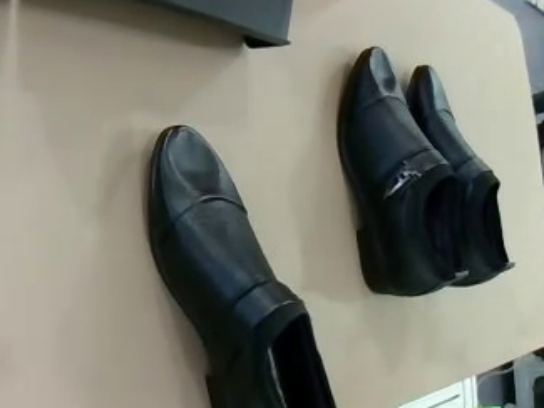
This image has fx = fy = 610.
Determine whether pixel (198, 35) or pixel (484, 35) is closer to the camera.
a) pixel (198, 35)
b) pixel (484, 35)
a
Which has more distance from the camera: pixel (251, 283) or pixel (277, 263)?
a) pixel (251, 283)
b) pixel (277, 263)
b
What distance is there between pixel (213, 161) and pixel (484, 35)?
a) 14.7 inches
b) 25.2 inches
b
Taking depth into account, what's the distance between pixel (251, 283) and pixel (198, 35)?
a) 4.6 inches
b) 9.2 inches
b
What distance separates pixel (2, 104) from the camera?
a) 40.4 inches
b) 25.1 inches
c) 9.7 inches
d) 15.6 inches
d
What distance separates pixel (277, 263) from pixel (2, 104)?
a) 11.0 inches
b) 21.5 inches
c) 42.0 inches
a
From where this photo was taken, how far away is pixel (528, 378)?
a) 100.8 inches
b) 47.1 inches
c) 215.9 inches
a
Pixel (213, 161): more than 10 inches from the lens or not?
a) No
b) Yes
b
